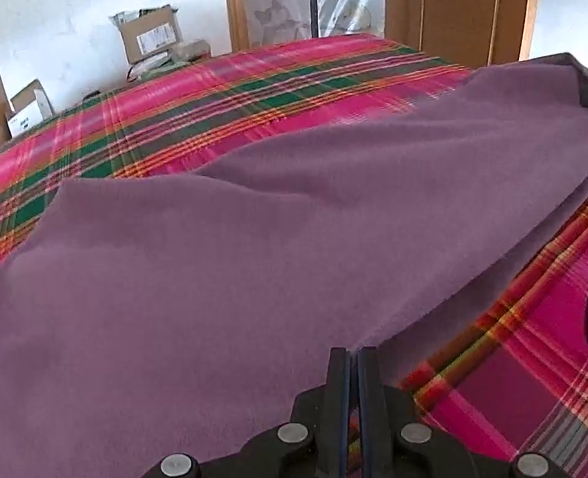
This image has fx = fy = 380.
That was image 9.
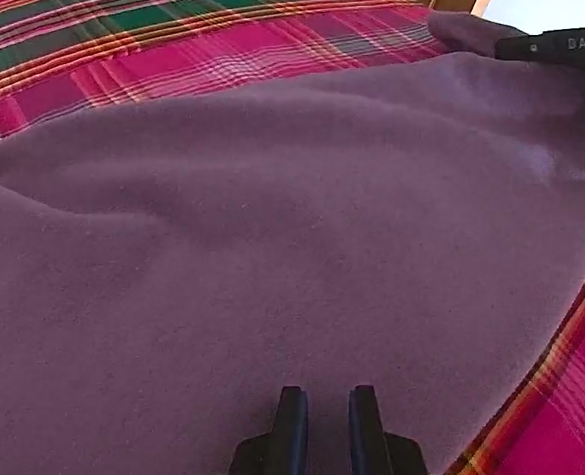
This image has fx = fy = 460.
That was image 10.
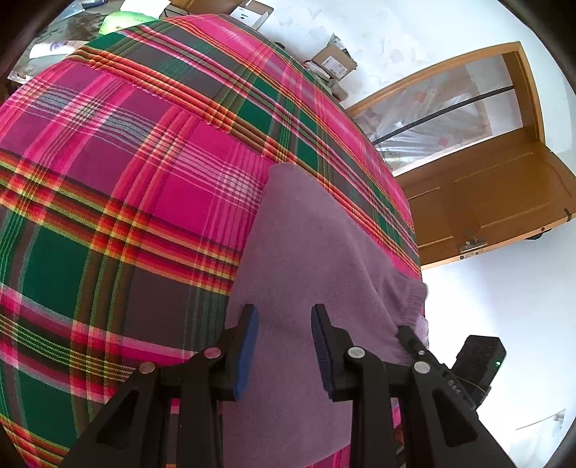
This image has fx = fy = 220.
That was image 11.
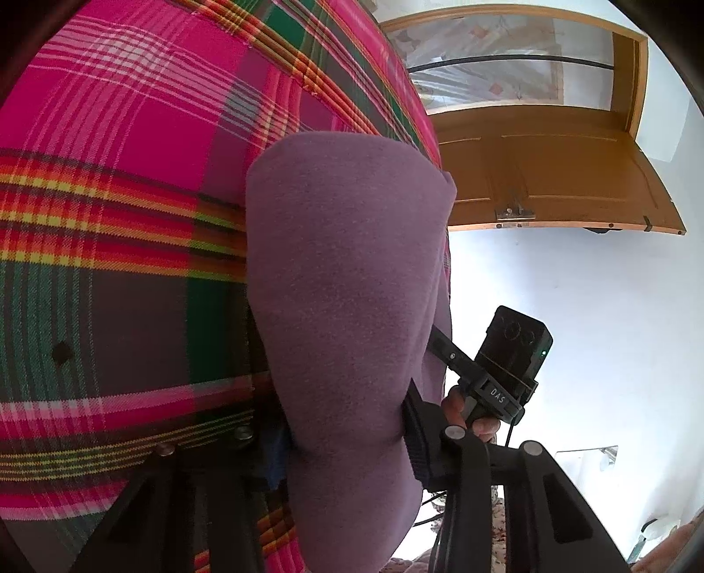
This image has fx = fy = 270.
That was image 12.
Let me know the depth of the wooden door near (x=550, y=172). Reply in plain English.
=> 96 cm, roughly.
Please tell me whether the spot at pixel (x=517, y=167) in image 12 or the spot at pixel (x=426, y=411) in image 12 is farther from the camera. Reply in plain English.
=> the spot at pixel (x=517, y=167) in image 12
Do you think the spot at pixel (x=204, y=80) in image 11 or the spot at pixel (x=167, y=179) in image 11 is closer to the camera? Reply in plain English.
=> It's the spot at pixel (x=167, y=179) in image 11.
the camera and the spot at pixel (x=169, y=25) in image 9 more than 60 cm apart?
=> Yes.
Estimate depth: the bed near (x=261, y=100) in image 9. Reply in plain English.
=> The camera is 40 cm from the bed near (x=261, y=100) in image 9.
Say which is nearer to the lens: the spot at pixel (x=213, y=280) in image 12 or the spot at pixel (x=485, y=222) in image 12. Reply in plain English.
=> The closer one is the spot at pixel (x=213, y=280) in image 12.
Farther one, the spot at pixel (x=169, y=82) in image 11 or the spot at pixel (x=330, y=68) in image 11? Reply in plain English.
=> Farther: the spot at pixel (x=330, y=68) in image 11
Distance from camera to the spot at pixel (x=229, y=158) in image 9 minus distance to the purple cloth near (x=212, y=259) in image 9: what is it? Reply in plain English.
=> The spot at pixel (x=229, y=158) in image 9 is farther by 4 cm.
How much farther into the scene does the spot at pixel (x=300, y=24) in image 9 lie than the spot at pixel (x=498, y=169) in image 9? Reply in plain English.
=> by 145 cm
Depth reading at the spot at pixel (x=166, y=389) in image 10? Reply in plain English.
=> About 12 cm.
